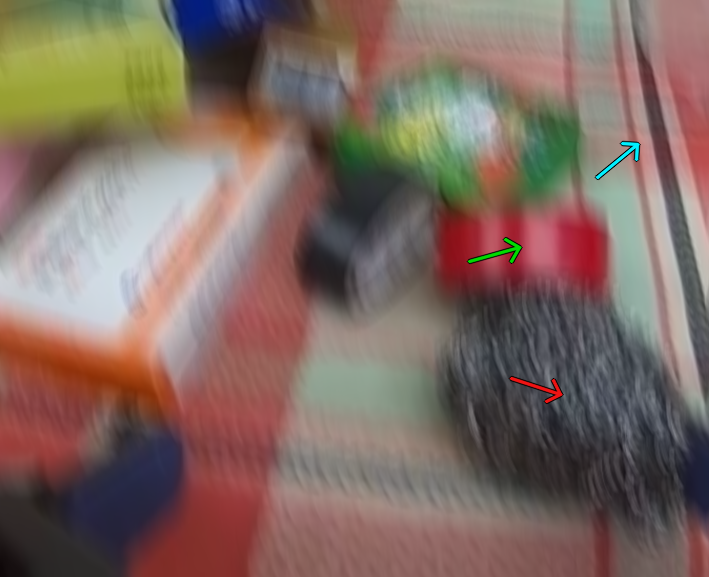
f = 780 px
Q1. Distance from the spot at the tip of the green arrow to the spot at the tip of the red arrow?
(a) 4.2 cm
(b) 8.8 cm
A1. a

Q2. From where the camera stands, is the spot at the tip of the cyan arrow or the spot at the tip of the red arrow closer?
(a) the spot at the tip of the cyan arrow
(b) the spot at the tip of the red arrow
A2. b

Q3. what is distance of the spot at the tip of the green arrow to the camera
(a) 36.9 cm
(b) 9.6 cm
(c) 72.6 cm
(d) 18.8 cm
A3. d

